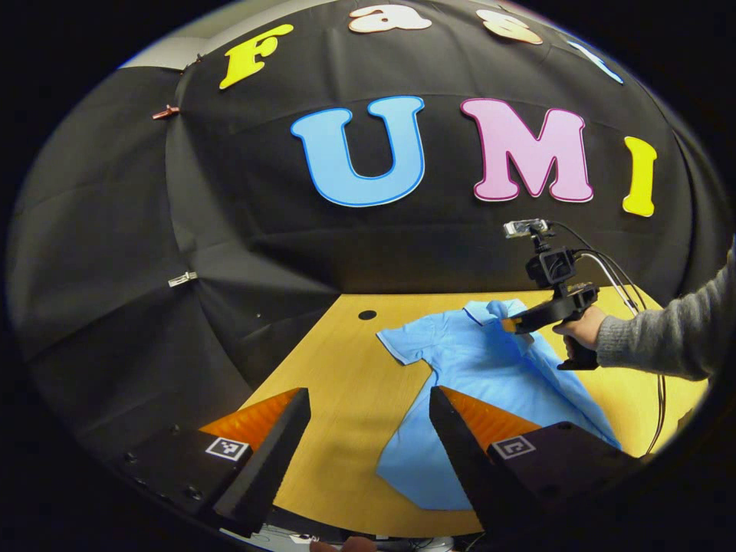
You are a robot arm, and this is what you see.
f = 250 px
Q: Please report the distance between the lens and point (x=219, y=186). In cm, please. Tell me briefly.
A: In this image, the depth of point (x=219, y=186) is roughly 61.3 cm.
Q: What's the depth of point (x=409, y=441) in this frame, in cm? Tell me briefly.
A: Seen from the camera, point (x=409, y=441) lies at a depth of 26.3 cm.
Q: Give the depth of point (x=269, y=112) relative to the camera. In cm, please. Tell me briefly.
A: The camera sees point (x=269, y=112) at a depth of 49.9 cm.
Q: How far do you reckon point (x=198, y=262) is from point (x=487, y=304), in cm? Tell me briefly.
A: Point (x=198, y=262) and point (x=487, y=304) are 84.0 cm apart.
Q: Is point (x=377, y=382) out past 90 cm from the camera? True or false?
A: False.
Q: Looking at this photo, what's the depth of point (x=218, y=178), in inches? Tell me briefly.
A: The distance between the lens and point (x=218, y=178) is 23.9 in.
